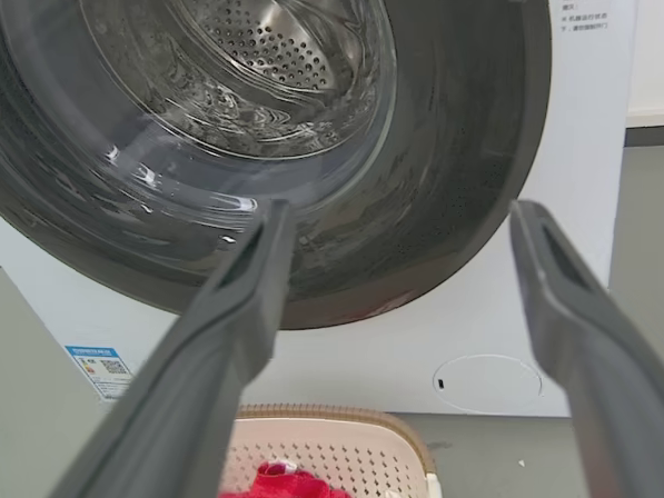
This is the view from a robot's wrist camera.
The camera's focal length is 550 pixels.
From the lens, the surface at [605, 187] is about 40 centimetres away.
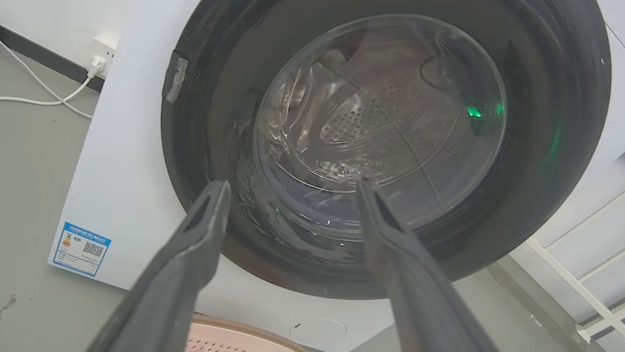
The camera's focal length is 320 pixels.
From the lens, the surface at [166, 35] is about 32 centimetres away.
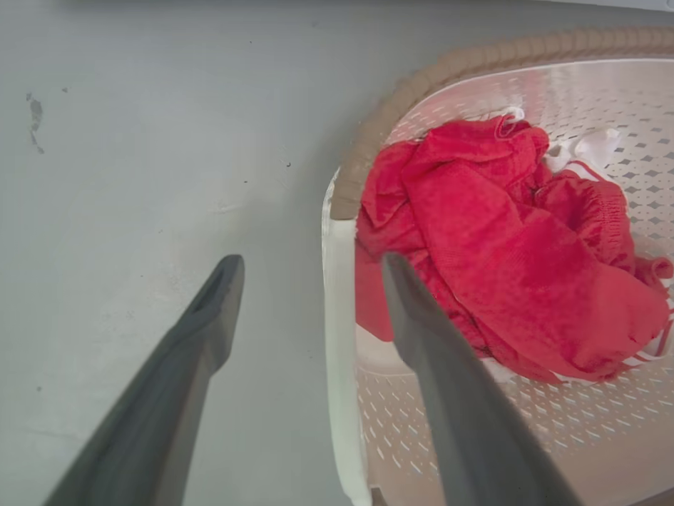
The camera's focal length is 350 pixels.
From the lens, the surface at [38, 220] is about 28 centimetres away.
